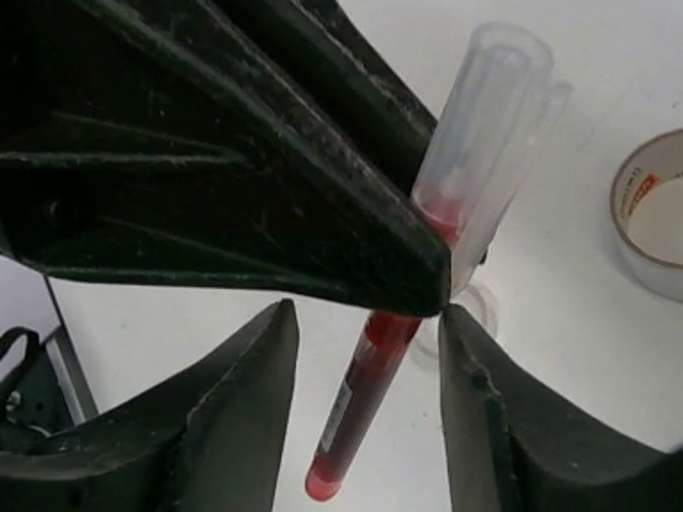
The z-distance from the camera to pixel (x=229, y=166) is 11.1 cm.
Straight-line distance, pixel (x=543, y=154) to pixel (x=535, y=355): 13.4 cm.
Judging by eye, pixel (x=543, y=154) is 44.4 cm from the camera.
Seen from the camera, pixel (x=535, y=355) lies at a depth of 39.5 cm.
Depth comparison of pixel (x=396, y=29) and pixel (x=430, y=396): the farther is pixel (x=396, y=29).
